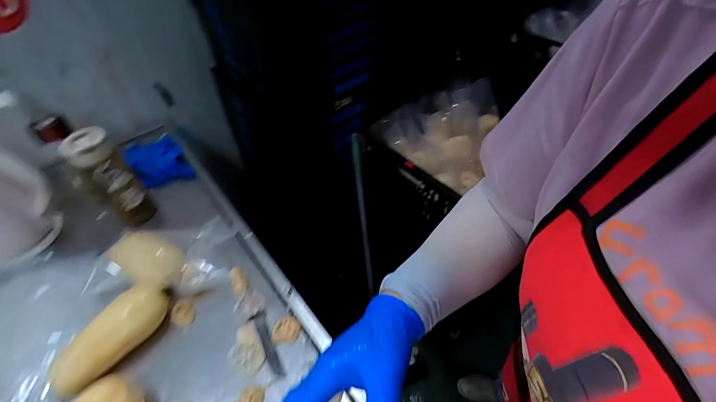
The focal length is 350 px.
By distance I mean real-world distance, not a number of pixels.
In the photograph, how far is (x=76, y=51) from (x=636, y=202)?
3.793ft

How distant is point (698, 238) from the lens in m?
0.19

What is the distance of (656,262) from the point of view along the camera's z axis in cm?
21.0

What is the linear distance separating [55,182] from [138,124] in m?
0.31

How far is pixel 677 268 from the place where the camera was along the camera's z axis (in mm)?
202

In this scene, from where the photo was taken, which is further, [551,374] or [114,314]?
[114,314]

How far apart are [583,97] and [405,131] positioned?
0.69 meters

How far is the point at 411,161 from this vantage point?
81.4cm

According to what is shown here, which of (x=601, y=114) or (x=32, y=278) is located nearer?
(x=601, y=114)

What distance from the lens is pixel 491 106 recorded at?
3.285 ft

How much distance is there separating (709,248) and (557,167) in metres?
0.10

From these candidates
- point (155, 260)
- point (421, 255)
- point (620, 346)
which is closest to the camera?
point (620, 346)

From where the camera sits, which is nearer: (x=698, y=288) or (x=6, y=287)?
(x=698, y=288)

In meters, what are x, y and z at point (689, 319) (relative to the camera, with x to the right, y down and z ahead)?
(0.184, 0.066, 0.197)

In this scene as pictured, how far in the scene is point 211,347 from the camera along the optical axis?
2.055 feet

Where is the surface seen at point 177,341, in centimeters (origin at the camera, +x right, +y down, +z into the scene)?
(-30.6, 23.8, 60.0)

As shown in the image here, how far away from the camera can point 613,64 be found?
227mm

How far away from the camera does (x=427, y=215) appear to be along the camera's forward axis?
0.89 m

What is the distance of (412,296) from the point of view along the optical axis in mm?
323

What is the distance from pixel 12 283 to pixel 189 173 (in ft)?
1.22

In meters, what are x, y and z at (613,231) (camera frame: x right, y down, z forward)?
(0.163, 0.019, 0.227)

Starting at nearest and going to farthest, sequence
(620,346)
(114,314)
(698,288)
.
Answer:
(698,288) < (620,346) < (114,314)
